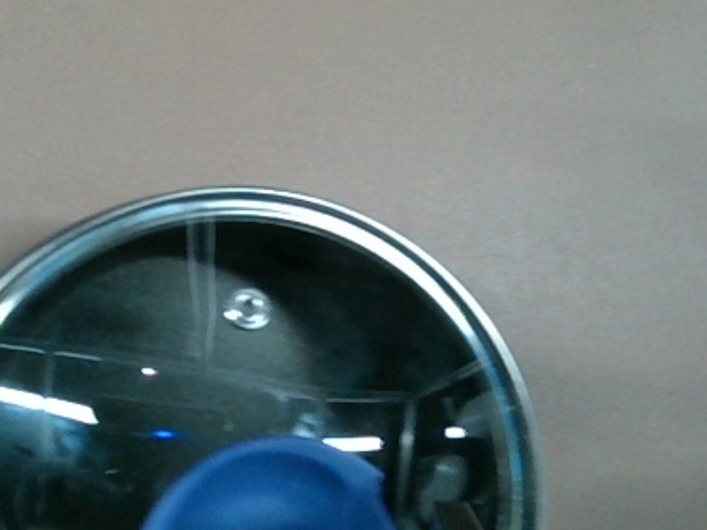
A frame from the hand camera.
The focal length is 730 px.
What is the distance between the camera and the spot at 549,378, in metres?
0.317

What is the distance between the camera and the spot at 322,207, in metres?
0.204

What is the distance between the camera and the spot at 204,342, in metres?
0.223

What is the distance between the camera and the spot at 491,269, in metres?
0.311

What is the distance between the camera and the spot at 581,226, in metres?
0.327

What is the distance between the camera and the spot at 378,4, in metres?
0.301

